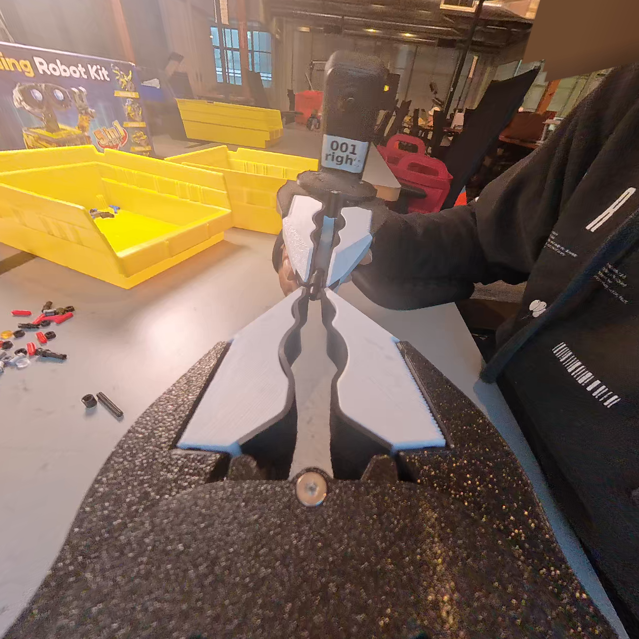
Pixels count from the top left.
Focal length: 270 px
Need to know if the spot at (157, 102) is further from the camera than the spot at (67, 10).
Yes.
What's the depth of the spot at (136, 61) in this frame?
530 millimeters.
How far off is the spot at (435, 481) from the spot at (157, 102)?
1061 millimeters.
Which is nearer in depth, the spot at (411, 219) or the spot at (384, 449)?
The spot at (384, 449).
